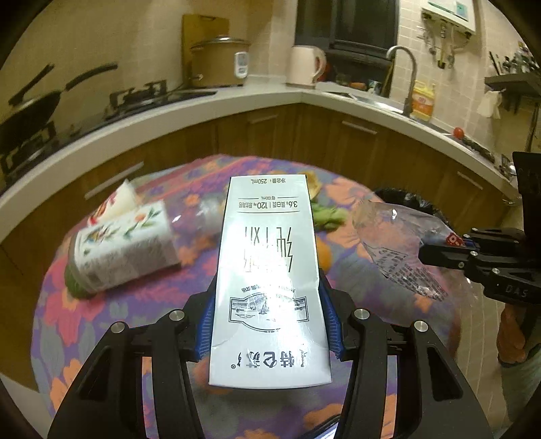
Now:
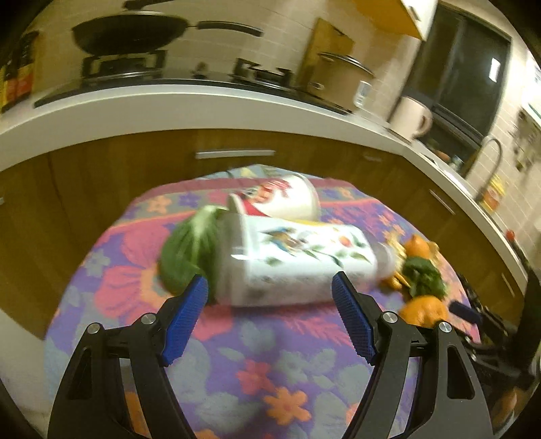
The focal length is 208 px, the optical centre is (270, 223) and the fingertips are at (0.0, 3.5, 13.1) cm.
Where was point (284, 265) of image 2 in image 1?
[92, 252]
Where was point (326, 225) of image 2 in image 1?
[133, 210]
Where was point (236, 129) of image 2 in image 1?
[104, 162]
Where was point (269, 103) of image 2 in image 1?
[127, 127]
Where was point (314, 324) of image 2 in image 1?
[158, 291]
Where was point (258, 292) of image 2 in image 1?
[92, 276]
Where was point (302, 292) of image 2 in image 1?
[120, 267]
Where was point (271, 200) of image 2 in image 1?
[104, 210]
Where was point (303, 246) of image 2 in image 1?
[106, 233]
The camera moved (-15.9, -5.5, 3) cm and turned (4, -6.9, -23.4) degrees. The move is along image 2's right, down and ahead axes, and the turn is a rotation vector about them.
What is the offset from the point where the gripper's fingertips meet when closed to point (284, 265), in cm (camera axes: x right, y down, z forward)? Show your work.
Match in image 1: (92, 252)
Lens distortion: too large to triangulate
Depth by eye ≈ 13.1 cm
Right of the camera = (x - centre x) × depth / focal length = (284 - 270) × 13.1 / 208 = 0.9 cm
Down from the camera = (y - centre y) × depth / focal length = (265 - 223) × 13.1 / 208 = 2.6 cm
From the fingertips = (right, down, depth) - fingertips = (0.9, 2.6, 13.1) - (0.0, 3.5, 13.1) = (0.9, -0.9, 0.0) cm
Between the fingers? yes
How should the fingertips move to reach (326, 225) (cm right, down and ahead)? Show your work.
Match in image 1: (133, 210)
Lens distortion: too large to triangulate
Depth by eye ≈ 17.4 cm
Right of the camera = (x - centre x) × depth / focal length = (326 - 270) × 17.4 / 208 = 4.7 cm
Down from the camera = (y - centre y) × depth / focal length = (225 - 223) × 17.4 / 208 = 0.2 cm
From the fingertips = (right, down, depth) - fingertips = (4.7, 0.2, 17.4) - (0.0, 3.5, 13.1) = (4.7, -3.3, 4.3) cm
Between the fingers? no
